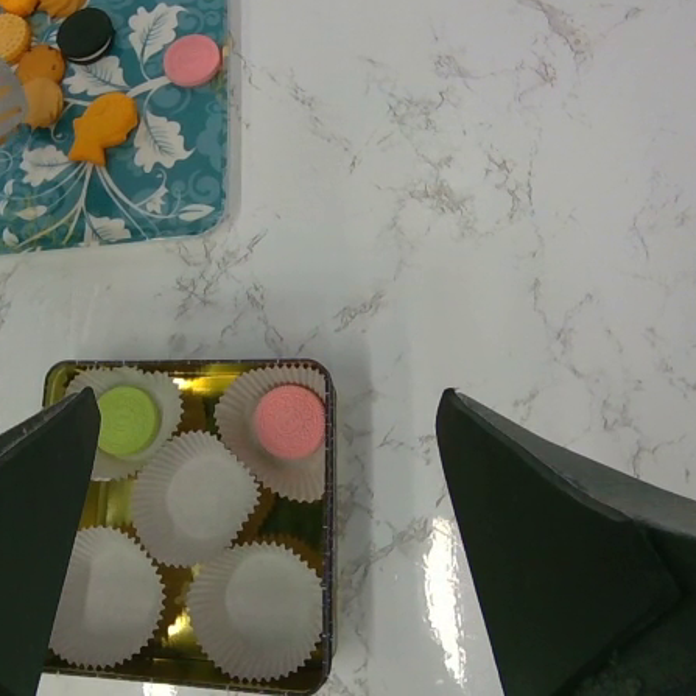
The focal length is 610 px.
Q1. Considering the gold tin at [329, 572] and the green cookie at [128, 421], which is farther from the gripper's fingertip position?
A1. green cookie

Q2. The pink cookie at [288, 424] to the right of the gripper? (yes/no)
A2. yes

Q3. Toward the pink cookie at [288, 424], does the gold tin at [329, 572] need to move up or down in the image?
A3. up

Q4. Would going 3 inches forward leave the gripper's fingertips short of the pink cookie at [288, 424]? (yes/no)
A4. yes

